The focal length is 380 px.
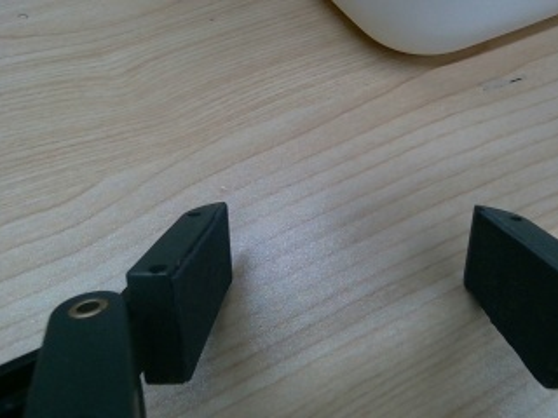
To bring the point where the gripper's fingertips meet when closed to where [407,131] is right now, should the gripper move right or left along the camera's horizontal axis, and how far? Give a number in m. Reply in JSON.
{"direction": "right", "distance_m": 0.025}

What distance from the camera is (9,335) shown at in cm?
10.6

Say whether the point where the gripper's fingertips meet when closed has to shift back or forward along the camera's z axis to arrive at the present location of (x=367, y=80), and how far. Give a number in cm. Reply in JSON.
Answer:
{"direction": "forward", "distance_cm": 3.0}

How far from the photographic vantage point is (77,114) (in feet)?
0.468

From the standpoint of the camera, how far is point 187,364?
7.3 cm

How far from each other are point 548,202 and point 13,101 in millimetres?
189

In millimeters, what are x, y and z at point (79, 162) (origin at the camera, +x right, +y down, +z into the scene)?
(-66, -15, 132)

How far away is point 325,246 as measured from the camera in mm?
111

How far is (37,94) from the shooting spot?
0.148 m

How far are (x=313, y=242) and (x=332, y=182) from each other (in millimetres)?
22

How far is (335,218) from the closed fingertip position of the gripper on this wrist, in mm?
6

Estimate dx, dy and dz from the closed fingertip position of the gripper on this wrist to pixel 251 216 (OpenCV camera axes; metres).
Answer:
(-0.028, -0.005, 0.006)

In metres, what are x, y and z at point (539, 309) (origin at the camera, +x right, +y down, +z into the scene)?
(0.045, 0.017, 0.062)

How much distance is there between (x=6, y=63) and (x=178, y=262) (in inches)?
5.53

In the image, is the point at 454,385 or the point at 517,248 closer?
the point at 517,248

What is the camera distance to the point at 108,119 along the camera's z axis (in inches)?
5.53

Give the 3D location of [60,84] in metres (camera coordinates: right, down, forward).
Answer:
(-0.083, -0.047, 0.151)

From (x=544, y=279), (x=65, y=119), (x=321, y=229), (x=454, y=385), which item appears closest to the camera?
(x=544, y=279)

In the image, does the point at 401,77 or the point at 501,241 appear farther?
the point at 401,77

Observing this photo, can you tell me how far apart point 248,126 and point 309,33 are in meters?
0.055

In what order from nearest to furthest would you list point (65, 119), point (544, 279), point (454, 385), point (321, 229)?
1. point (544, 279)
2. point (454, 385)
3. point (321, 229)
4. point (65, 119)

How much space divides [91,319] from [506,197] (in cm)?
11.6

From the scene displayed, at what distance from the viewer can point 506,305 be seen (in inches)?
2.83

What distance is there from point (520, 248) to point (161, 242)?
7.0 centimetres

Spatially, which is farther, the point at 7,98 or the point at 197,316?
the point at 7,98

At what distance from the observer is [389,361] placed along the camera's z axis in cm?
9.4

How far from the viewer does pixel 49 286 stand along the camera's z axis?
4.40 inches
